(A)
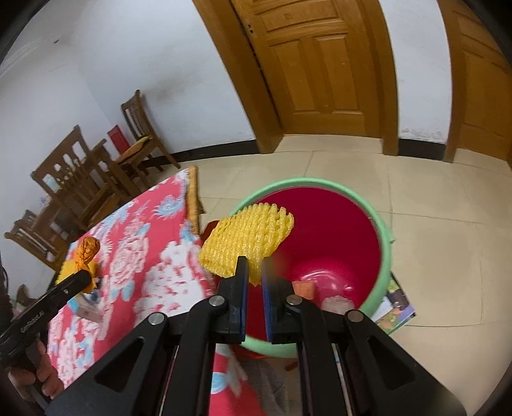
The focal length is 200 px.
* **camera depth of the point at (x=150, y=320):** 6.0 cm
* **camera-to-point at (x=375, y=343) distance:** 4.9 cm
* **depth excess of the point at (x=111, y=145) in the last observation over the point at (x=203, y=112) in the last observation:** 57.1 cm
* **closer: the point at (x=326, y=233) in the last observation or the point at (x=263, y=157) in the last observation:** the point at (x=326, y=233) in the last observation
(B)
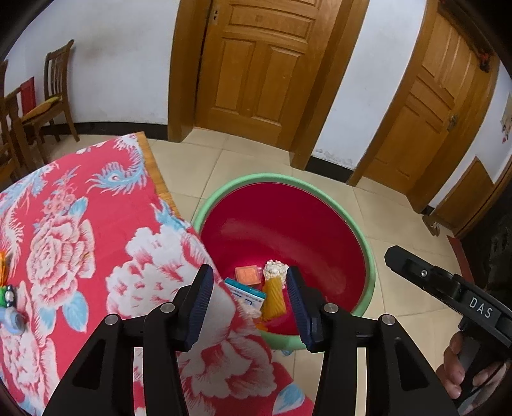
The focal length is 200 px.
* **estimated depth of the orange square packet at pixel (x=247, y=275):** 41.3 cm
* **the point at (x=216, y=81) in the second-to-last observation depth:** 111.7 cm
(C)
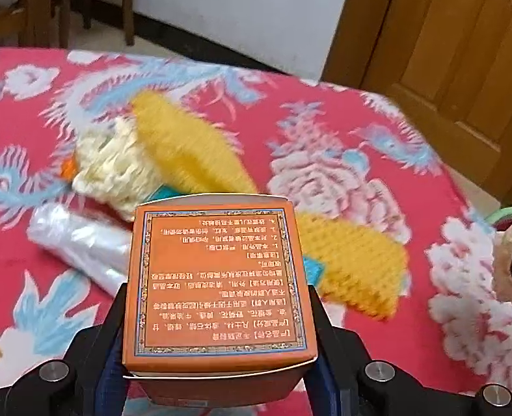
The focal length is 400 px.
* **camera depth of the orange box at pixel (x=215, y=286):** 9.3 cm
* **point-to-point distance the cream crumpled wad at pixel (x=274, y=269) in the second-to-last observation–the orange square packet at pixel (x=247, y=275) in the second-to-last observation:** 6.4 cm
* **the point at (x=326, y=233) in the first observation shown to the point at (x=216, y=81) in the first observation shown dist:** 127.2 cm
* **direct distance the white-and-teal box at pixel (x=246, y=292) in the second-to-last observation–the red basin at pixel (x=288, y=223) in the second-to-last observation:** 16.0 cm
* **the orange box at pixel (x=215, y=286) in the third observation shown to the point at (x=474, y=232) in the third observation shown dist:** 30.7 cm
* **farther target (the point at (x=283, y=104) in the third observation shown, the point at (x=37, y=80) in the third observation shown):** the point at (x=283, y=104) in the third observation shown
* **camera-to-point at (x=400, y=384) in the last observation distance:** 7.3 cm
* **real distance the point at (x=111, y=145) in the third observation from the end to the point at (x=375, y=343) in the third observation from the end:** 283.2 cm
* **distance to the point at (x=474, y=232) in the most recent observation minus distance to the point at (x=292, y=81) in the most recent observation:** -13.7 cm
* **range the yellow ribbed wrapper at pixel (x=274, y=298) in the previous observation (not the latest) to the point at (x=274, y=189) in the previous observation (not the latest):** 22.5 cm
